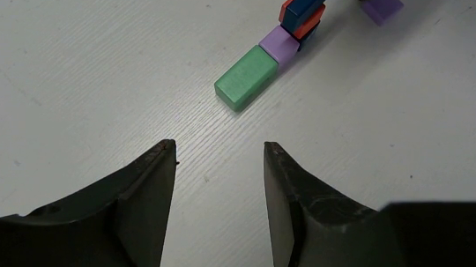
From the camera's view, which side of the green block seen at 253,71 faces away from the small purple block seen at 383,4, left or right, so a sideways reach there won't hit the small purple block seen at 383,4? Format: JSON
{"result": "left"}
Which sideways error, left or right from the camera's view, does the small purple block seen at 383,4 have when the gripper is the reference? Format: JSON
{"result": "right"}
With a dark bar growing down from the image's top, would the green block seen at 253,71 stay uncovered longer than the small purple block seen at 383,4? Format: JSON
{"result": "yes"}
